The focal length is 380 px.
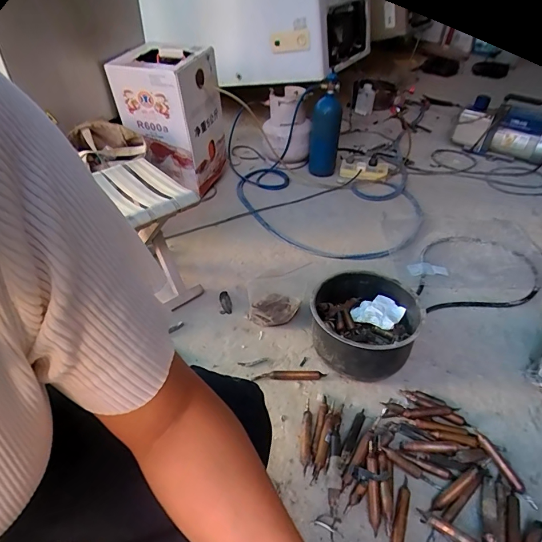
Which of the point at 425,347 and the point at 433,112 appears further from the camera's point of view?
the point at 433,112

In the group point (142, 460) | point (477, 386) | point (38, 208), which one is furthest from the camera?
point (477, 386)

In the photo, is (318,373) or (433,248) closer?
(318,373)

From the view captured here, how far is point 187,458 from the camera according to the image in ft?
0.926

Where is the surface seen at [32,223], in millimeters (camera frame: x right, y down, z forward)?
(-104, -21, 167)

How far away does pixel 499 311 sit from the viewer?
3.205 ft

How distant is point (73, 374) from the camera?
0.223 meters

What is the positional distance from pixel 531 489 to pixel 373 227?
0.844m

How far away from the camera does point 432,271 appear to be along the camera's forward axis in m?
1.087

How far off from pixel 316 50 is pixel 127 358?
1.426m

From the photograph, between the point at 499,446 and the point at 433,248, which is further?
the point at 433,248

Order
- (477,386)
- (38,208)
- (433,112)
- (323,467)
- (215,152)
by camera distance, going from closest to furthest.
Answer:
(38,208), (323,467), (477,386), (215,152), (433,112)

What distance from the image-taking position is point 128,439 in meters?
0.306

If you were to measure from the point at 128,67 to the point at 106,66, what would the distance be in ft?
0.248

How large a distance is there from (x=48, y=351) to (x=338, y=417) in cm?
64.4

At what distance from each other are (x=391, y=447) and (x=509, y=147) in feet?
4.473

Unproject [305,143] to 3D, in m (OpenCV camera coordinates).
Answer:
(0.127, -0.476, 1.431)

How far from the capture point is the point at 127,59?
1.125 meters

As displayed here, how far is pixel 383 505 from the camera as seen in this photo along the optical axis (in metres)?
0.626

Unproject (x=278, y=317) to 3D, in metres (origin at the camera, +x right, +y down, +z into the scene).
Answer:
(0.018, 0.109, 0.902)

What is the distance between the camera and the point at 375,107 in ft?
6.181

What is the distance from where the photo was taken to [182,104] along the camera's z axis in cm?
106.7

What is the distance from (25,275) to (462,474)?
2.464 ft
